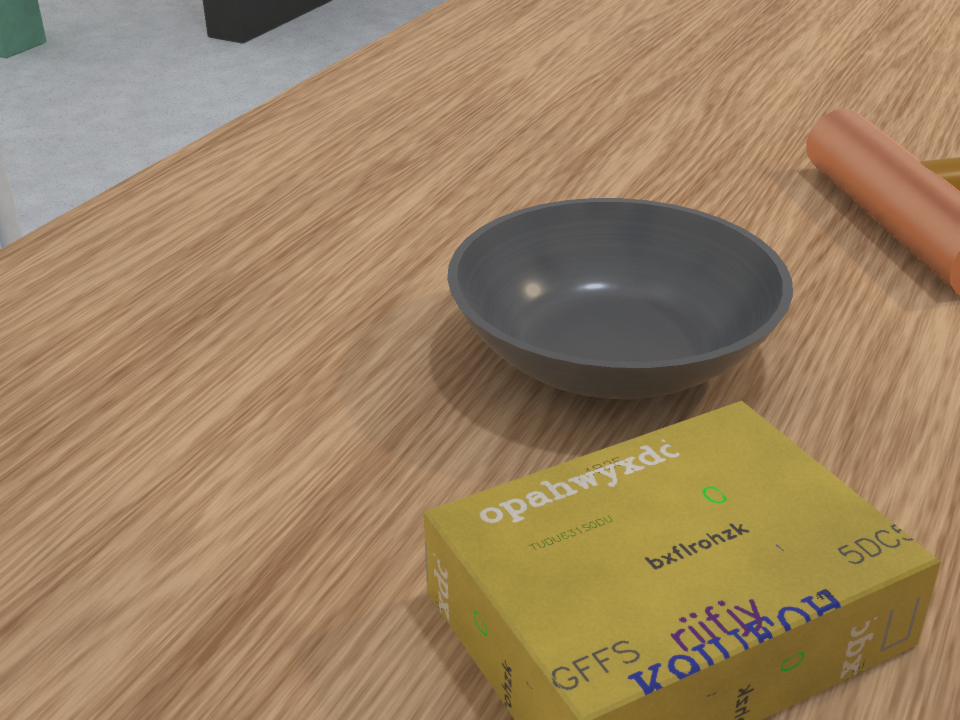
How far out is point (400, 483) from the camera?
325 mm

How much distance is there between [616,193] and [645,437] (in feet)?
0.66

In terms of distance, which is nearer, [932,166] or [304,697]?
[304,697]

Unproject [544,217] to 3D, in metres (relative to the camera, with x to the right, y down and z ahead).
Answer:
(0.022, -0.049, 0.401)

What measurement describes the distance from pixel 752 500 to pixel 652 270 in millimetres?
141

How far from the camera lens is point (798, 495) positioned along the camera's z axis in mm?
277

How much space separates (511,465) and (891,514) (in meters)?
0.10

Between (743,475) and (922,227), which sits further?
(922,227)

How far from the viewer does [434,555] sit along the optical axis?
0.905ft

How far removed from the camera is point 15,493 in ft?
1.06

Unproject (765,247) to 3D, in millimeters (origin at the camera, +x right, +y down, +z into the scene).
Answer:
(91, -36, 376)

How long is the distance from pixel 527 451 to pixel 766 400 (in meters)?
0.08

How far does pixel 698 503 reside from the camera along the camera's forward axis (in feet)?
0.90

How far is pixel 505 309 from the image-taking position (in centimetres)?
38.3

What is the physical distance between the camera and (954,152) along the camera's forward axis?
509mm

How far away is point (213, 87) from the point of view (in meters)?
2.59
